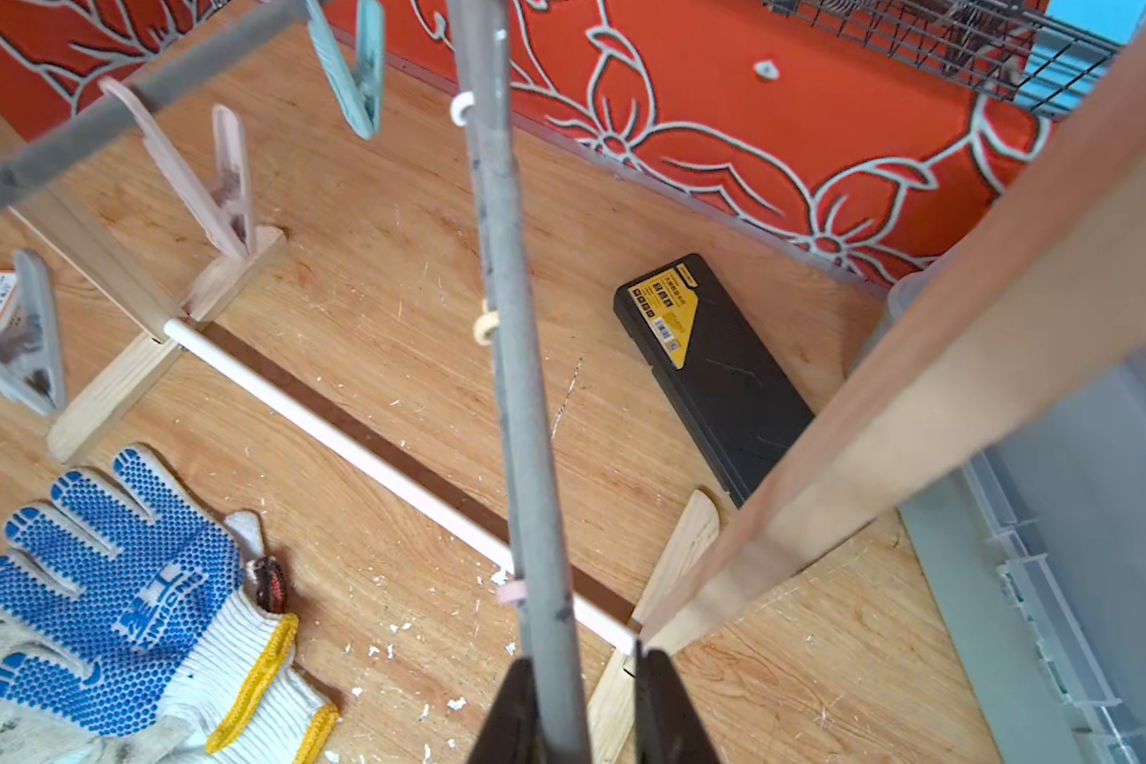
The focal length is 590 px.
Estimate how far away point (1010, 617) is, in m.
0.349
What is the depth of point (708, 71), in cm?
50.2
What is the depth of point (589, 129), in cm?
60.8
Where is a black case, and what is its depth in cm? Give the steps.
Location: (743, 411)
Opposite edges: (671, 401), (761, 341)
Size in pixels = √((761 - 671)² + (401 - 341)²) = 108 px
Actual size ≈ 9.1 cm
Distance = focal length × actual size / size in pixels = 590 × 9.1 / 108 = 49.7 cm
